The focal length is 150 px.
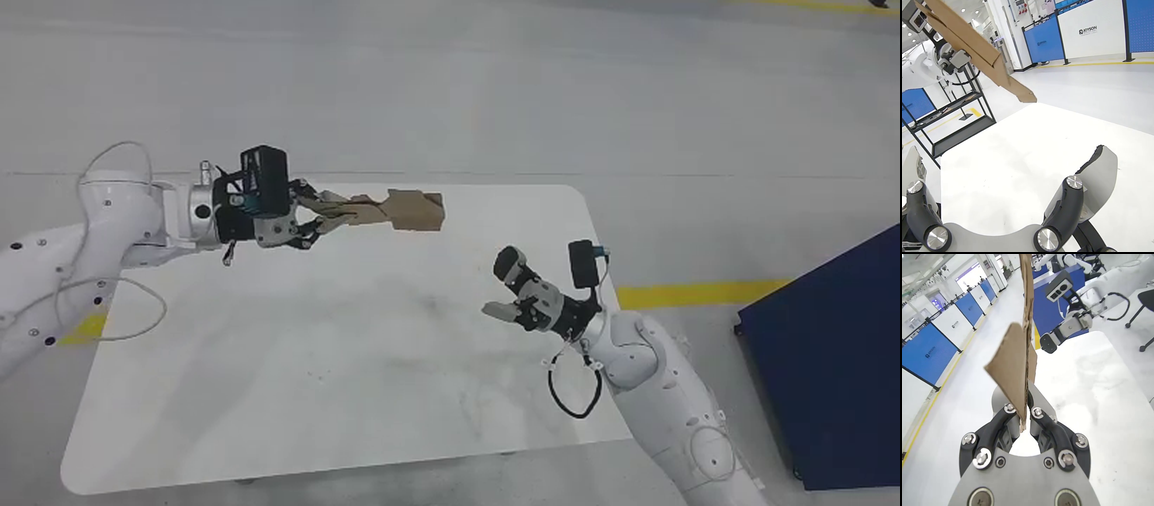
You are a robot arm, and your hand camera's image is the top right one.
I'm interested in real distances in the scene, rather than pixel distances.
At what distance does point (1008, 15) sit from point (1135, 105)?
11.893ft

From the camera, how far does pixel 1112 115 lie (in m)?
1.739

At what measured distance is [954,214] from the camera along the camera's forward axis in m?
0.374

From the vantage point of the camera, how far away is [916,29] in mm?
251

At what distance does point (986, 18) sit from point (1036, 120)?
612.4 centimetres

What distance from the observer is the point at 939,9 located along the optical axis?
148mm

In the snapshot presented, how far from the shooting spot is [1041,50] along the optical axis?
13.646 ft

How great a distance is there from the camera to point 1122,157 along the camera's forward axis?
400 mm

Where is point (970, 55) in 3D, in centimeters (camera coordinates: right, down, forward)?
(-9.6, -11.4, 23.6)

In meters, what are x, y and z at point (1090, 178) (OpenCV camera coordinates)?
(0.033, 0.029, 0.086)

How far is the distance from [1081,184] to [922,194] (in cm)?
8.4

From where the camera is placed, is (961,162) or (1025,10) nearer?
(961,162)

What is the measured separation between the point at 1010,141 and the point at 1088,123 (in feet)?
0.961

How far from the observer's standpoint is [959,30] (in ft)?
0.572

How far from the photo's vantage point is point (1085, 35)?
3.094 meters

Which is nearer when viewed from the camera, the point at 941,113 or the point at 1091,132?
the point at 1091,132

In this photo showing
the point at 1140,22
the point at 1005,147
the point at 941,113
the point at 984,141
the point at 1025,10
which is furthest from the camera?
the point at 1025,10

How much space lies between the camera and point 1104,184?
0.274ft

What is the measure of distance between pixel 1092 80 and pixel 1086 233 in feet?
9.006

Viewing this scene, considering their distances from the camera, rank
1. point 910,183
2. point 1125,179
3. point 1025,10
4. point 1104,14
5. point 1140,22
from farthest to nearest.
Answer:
point 1025,10 → point 1104,14 → point 1140,22 → point 1125,179 → point 910,183

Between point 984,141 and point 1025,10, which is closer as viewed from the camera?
point 984,141

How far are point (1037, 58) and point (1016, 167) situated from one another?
14.525 ft

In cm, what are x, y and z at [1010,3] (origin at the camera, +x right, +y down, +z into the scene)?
(-43.7, -295.3, 369.7)
